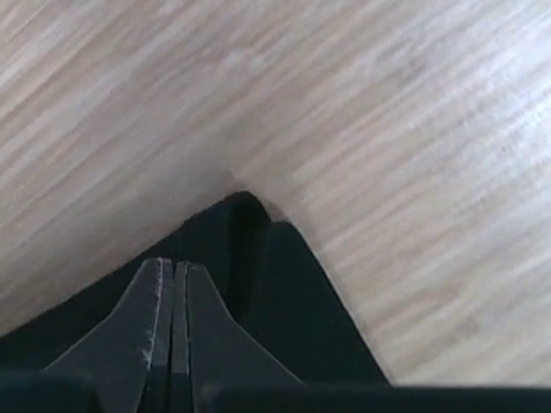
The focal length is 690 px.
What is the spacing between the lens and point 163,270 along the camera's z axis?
13.5 centimetres

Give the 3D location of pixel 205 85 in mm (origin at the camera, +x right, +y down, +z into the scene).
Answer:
(-21, -36, 205)

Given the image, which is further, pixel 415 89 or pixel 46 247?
pixel 46 247

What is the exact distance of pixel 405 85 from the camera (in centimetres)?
20.0

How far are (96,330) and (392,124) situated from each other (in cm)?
12.6

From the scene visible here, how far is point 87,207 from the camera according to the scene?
21.7cm

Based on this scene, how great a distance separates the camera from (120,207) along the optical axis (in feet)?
0.71

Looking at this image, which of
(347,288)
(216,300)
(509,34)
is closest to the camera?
(216,300)

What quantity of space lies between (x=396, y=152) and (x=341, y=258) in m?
0.04

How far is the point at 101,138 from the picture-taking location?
0.21 m

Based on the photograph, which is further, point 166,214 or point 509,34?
point 166,214

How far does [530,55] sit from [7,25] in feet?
0.50

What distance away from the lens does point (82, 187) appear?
0.22 meters

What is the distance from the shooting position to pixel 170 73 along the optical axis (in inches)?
8.08

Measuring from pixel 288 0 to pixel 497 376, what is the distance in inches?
5.01

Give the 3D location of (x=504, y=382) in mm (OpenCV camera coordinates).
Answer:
(68, 52, 217)

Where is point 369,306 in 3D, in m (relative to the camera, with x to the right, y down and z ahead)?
(0.028, 0.030, 0.216)

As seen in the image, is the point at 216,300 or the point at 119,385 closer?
the point at 119,385

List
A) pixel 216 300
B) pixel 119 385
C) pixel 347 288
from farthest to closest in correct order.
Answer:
pixel 347 288
pixel 216 300
pixel 119 385

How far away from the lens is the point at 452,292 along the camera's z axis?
0.21 metres

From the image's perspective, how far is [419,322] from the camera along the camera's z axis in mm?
215

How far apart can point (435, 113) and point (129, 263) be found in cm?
10.4

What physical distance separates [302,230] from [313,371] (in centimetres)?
4.2
